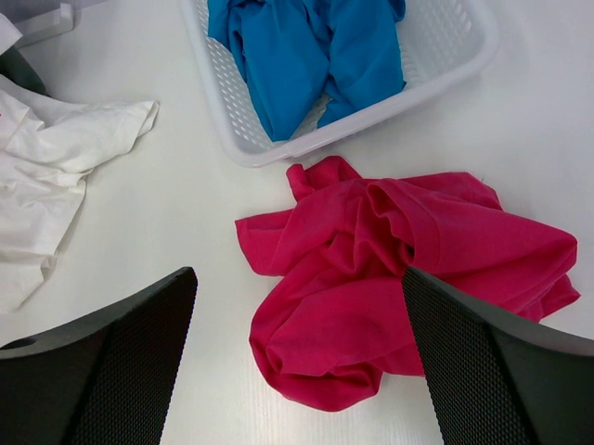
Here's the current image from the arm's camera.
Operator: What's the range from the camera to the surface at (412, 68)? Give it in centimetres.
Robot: That's 42.0 cm.
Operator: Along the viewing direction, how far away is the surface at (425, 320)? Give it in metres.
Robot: The depth is 0.123 m.
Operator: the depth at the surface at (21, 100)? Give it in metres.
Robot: About 0.521 m from the camera.
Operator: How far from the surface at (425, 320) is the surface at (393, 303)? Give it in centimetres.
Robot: My estimate is 20.3 cm.
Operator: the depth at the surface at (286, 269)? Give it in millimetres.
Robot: The camera is 383 mm from the surface at (286, 269).
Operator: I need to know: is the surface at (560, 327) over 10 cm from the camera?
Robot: yes
